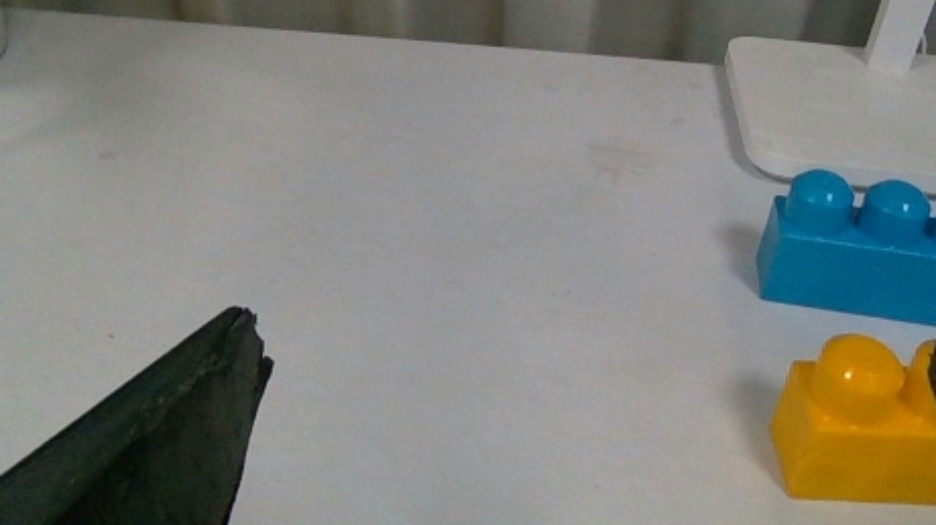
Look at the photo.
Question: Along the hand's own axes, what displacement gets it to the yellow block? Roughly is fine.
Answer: 4 inches to the right, 5 inches down and 4 inches forward in the hand's frame.

